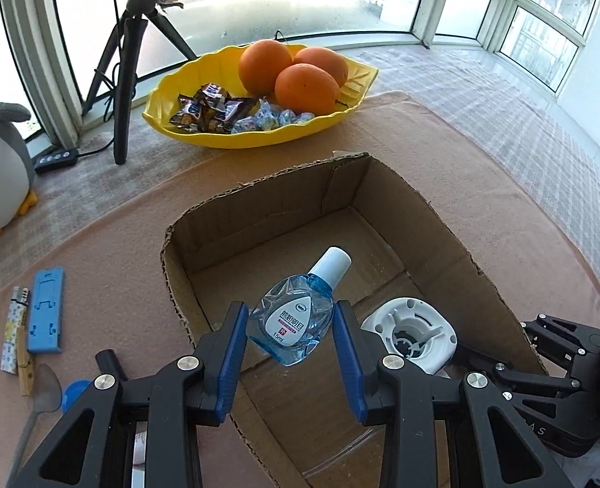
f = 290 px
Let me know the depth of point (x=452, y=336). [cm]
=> 14.7
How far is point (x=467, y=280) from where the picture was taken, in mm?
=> 175
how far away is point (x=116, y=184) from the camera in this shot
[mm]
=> 247
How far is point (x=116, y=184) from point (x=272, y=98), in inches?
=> 8.1
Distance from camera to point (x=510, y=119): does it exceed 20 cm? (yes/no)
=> Yes.
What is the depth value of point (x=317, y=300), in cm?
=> 11.5
